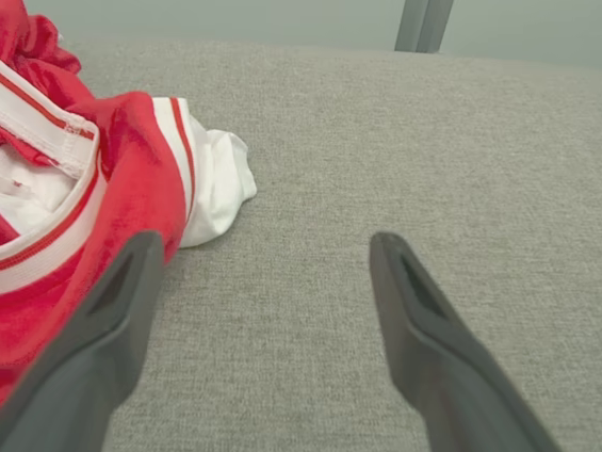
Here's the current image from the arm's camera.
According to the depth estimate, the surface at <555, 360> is 0.202 m from the camera.
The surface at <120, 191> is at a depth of 0.181 m.
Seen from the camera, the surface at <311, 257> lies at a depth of 0.223 m.
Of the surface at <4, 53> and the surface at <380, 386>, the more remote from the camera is the surface at <4, 53>.
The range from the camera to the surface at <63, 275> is 0.169 m.
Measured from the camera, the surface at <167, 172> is 0.187 m away.
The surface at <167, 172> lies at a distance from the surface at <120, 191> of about 0.018 m.
